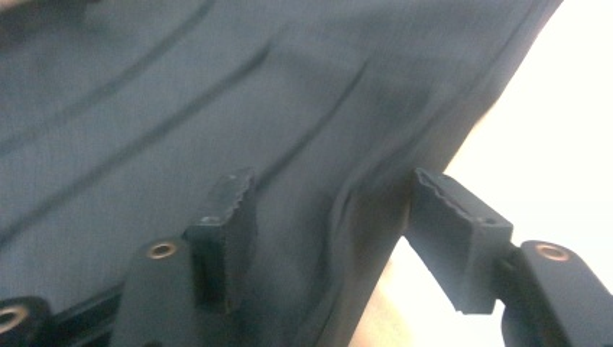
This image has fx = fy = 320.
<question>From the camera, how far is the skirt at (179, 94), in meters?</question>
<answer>about 0.19 m</answer>
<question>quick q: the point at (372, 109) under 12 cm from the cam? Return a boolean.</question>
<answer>false</answer>
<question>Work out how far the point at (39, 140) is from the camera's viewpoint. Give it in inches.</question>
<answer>about 7 in</answer>
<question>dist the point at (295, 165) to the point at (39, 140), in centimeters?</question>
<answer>about 15 cm</answer>
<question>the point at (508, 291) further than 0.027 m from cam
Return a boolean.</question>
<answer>true</answer>
